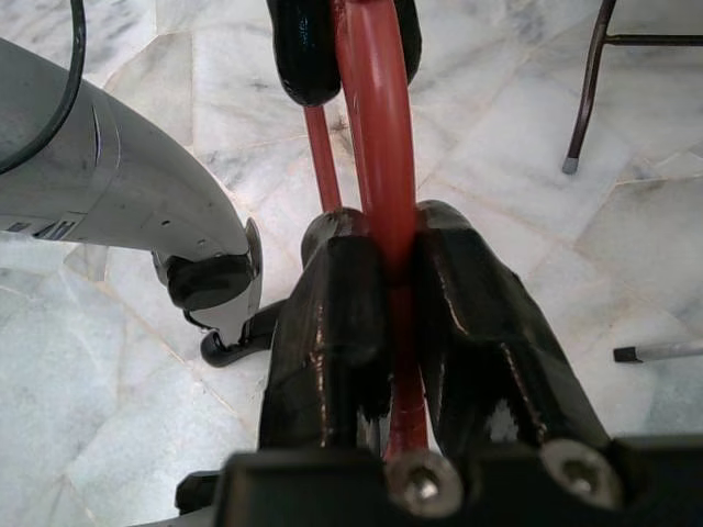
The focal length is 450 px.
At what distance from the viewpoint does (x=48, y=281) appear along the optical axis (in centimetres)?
84.0

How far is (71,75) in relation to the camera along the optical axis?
0.214 meters

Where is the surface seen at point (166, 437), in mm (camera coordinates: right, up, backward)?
(-293, -281, -703)

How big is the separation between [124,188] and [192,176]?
0.187ft

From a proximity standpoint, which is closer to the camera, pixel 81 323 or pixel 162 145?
pixel 162 145

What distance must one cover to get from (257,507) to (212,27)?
115.1 centimetres

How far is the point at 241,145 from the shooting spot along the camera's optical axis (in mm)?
863

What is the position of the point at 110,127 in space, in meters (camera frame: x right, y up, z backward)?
(-0.130, 0.073, -0.239)

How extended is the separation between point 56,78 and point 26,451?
0.754 m

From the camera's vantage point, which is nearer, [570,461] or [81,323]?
[570,461]

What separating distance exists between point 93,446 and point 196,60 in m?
0.790

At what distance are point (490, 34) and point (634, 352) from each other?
2.218 ft

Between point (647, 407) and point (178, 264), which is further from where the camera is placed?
point (647, 407)

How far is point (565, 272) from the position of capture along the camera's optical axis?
2.412ft

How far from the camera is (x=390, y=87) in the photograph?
2.79 inches

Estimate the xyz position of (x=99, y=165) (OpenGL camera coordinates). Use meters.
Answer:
(-0.134, 0.052, -0.235)

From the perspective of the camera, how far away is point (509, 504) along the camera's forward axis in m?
0.057

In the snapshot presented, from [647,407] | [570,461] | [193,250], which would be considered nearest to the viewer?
[570,461]

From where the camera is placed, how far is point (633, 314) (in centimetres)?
70.1

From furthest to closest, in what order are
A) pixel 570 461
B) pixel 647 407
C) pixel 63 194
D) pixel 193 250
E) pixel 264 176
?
pixel 264 176, pixel 647 407, pixel 193 250, pixel 63 194, pixel 570 461

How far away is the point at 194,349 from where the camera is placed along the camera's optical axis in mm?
752

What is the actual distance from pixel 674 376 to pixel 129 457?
2.796 feet

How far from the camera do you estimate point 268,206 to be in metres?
0.802
